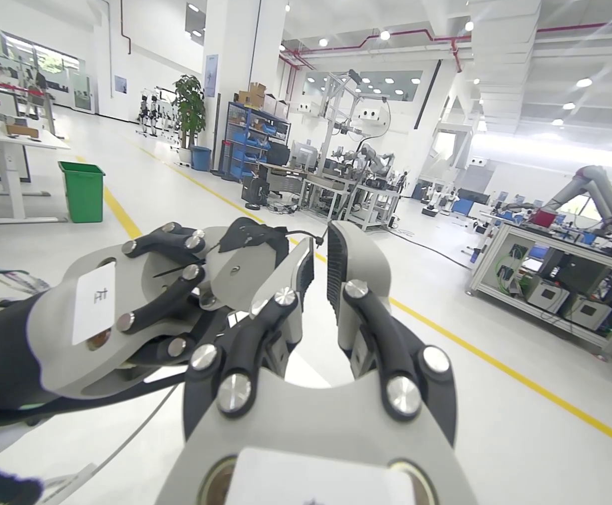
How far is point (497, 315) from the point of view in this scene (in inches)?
89.31

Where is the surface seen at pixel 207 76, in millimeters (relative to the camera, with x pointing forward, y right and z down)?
(4152, -1868, -3387)

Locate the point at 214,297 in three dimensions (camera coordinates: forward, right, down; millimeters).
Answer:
(119, -46, 22)

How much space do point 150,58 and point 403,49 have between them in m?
6.727

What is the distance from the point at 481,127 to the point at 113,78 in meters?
9.994

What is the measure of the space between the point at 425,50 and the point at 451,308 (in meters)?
6.414

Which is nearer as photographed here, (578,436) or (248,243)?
(248,243)

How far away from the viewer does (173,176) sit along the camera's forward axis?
403.8cm

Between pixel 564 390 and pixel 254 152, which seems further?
pixel 254 152

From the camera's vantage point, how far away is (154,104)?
238.05 inches

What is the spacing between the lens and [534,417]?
129.8 centimetres

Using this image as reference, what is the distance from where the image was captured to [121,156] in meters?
4.215

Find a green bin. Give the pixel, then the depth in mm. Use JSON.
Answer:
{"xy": [83, 192], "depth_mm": 1935}

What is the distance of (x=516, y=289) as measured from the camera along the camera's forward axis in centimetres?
235.5

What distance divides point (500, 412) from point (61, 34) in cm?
958.2

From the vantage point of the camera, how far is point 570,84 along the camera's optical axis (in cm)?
397.8

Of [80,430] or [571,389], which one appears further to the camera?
[571,389]

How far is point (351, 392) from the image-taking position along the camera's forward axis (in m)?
0.062
